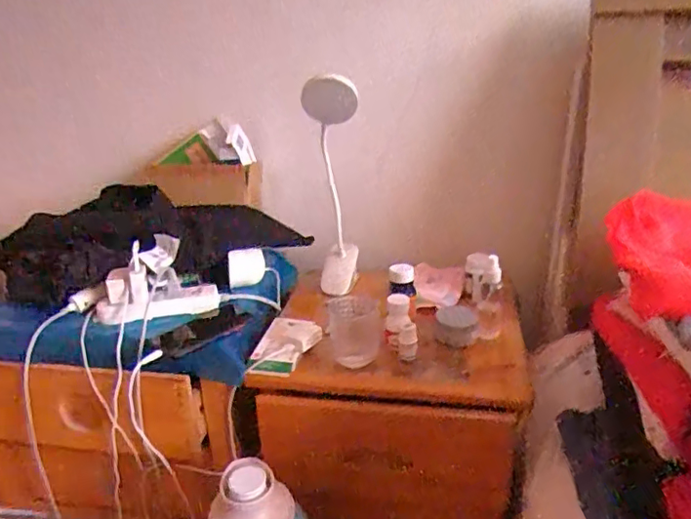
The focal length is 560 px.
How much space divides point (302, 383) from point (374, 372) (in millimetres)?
111

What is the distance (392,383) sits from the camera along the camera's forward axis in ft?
2.758

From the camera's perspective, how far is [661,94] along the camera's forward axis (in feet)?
2.682

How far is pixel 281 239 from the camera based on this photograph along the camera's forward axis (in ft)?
3.855

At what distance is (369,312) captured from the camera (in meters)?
0.874

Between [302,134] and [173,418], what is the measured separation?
22.93 inches

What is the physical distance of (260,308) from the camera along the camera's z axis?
97.6cm

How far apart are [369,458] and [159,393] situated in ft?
1.110

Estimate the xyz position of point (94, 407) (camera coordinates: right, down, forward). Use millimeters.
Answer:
(-411, 242, 919)

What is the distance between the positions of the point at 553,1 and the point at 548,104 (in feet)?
0.823

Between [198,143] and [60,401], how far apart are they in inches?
21.61

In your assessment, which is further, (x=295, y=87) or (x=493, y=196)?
(x=493, y=196)

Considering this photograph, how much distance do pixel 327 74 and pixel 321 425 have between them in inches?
21.39

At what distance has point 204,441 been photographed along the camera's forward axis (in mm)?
911

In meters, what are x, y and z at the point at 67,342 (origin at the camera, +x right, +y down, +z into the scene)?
(-0.456, 0.137, 0.923)

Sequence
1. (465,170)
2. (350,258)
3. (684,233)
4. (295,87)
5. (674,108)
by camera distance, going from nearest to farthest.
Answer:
(684,233)
(674,108)
(295,87)
(350,258)
(465,170)

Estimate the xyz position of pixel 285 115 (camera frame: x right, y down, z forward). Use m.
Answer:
(-0.112, -0.269, 1.051)

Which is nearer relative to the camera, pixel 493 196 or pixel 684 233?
pixel 684 233

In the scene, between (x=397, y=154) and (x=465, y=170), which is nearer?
(x=397, y=154)

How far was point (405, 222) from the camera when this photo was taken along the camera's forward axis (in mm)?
1375

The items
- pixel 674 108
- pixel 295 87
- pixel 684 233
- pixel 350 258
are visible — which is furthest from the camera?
pixel 350 258

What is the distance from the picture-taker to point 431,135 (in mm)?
1220

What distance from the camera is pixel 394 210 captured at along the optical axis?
4.381 ft
